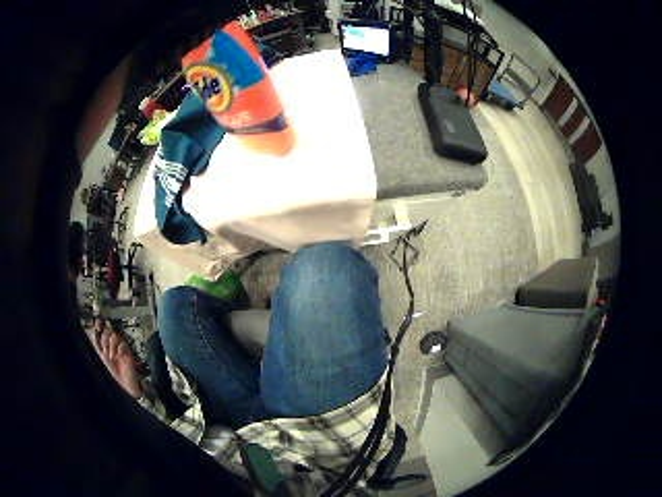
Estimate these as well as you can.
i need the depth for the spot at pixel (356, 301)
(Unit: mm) About 174 mm
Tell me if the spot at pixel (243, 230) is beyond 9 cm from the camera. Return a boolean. True
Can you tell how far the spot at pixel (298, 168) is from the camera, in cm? About 16.1 cm
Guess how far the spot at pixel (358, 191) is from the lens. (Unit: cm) About 15.6 cm
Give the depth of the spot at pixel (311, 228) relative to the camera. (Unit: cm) About 20.9 cm
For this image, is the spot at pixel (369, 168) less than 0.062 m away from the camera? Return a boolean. False
